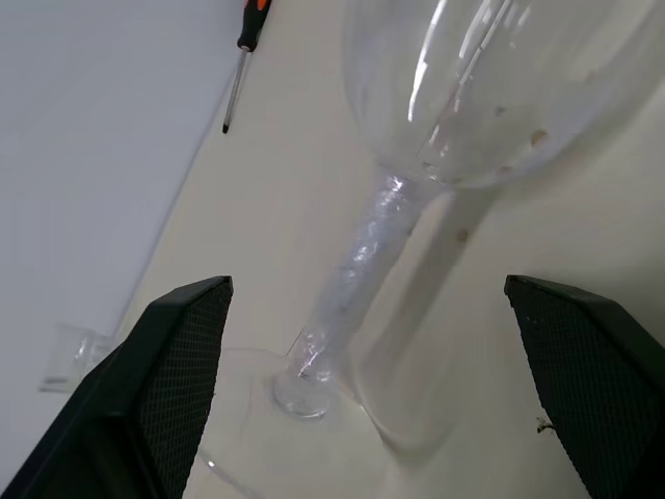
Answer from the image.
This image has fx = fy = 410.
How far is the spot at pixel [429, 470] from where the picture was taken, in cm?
13.1cm.

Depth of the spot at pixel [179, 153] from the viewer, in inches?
20.4in.

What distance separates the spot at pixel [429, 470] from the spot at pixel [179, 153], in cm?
48.1cm.

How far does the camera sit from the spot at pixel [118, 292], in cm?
58.0cm.

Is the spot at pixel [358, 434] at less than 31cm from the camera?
Yes.

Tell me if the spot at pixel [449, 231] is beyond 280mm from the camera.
No.

